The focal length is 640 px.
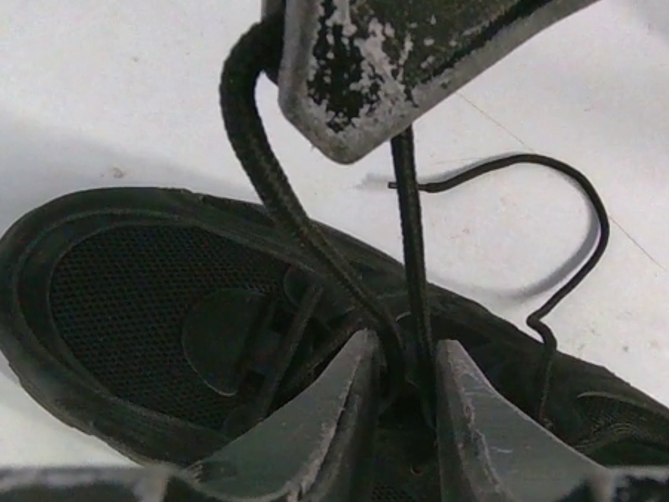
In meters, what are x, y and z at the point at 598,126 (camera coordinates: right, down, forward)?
(0.134, -0.063, 0.313)

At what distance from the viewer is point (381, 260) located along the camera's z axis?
22.6cm

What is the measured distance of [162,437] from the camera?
189 mm

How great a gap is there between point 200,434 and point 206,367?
0.069ft

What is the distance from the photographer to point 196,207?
0.208 m

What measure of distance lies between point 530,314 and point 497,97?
0.343 feet

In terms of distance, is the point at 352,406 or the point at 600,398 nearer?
the point at 352,406

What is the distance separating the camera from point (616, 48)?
1.063 ft

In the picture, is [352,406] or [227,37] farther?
[227,37]

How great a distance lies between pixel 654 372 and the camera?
296 millimetres

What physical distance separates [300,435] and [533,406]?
0.107m

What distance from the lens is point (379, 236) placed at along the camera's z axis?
0.903 ft

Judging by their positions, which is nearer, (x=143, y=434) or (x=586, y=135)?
(x=143, y=434)

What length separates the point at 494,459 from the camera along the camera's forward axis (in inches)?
3.10

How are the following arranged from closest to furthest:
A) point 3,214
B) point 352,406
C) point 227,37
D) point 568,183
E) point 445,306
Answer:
point 352,406, point 445,306, point 3,214, point 227,37, point 568,183

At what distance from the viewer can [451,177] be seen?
0.946ft

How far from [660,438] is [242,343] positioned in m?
0.135

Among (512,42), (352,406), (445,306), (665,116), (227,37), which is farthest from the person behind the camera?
(665,116)

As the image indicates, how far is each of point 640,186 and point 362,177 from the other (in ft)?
0.485

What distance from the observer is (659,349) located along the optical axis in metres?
0.299

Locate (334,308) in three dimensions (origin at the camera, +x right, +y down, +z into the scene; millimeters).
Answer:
(0, 17, 188)

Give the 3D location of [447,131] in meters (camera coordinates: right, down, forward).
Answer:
(0.052, -0.055, 0.292)

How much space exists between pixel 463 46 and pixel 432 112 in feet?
0.753
